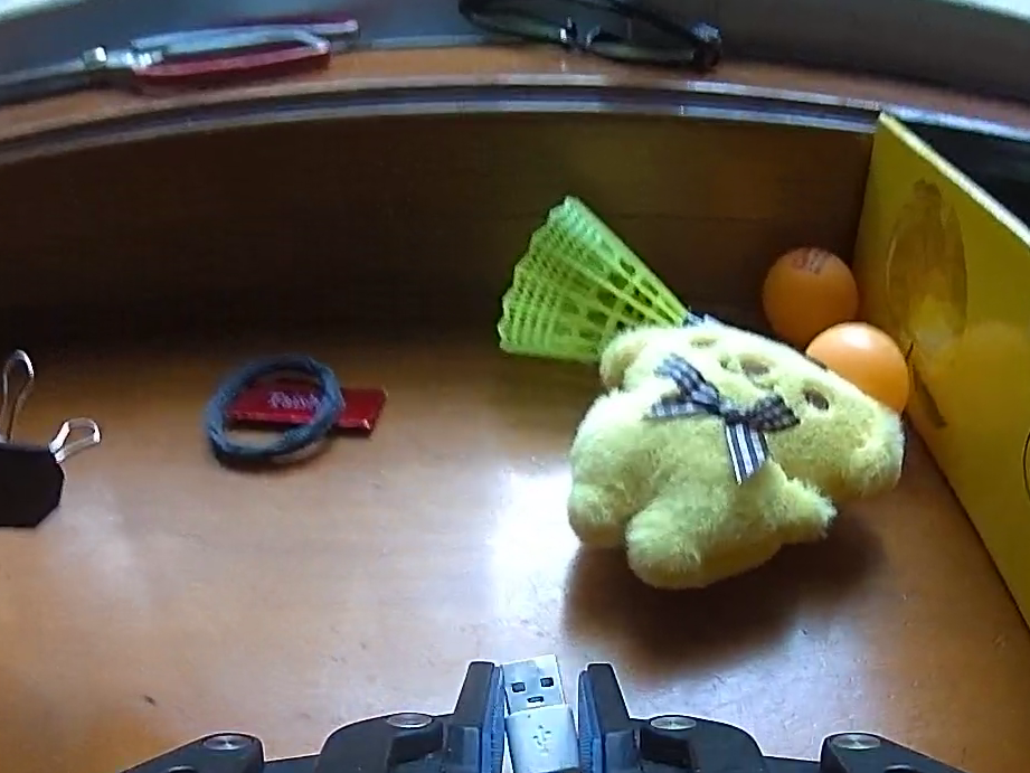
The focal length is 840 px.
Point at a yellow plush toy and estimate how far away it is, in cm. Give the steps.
Location: (723, 448)
Endpoints: (584, 420), (833, 503)
Size in pixels = √((833 − 584)² + (503 − 420)²) = 262 px
Real size ≈ 7.3 cm
Distance from the camera = focal length × real size ÷ size in pixels = 840 × 7.3 ÷ 262 = 23.4 cm
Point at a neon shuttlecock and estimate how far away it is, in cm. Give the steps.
Location: (579, 285)
Endpoints: (528, 355), (632, 251)
Size in pixels = √((632 − 528)² + (355 − 251)²) = 147 px
Real size ≈ 5.5 cm
Distance from the camera = focal length × real size ÷ size in pixels = 840 × 5.5 ÷ 147 = 31.4 cm
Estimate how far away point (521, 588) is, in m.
0.237
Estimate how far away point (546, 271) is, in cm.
29.5
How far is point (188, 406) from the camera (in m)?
0.302
